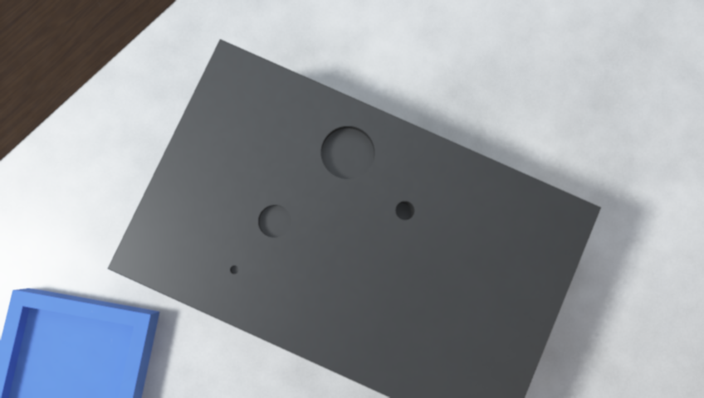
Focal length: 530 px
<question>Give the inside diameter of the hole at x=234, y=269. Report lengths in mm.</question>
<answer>4</answer>
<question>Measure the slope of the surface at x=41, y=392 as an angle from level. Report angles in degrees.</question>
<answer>0</answer>
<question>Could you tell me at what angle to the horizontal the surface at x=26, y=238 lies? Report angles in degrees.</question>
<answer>0</answer>
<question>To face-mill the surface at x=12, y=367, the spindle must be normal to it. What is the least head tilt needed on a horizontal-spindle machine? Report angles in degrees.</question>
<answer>3</answer>
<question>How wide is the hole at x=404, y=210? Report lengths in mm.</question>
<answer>9</answer>
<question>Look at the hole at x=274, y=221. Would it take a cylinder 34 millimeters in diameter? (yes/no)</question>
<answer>no</answer>
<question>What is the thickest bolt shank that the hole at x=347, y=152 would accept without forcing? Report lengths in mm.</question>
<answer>27</answer>
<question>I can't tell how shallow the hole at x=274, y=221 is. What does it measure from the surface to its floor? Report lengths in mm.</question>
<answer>4</answer>
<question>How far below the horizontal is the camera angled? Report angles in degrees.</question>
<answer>85</answer>
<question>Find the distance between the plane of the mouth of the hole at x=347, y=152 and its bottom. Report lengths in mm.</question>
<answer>6</answer>
